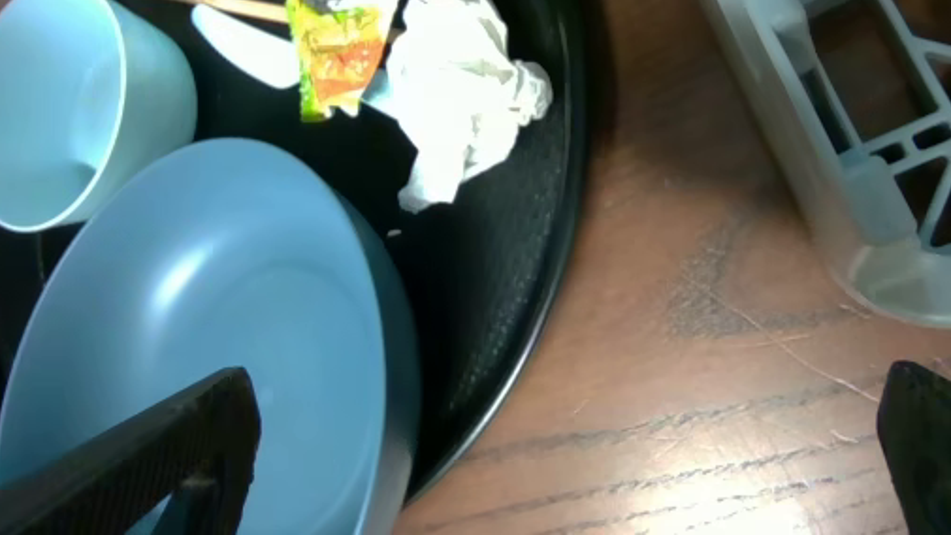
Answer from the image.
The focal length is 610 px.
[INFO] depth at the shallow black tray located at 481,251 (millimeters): 236
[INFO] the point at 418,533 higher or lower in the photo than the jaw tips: lower
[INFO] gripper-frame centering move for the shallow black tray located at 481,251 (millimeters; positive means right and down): [-35, 48]
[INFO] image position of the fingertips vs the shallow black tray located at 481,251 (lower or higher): lower
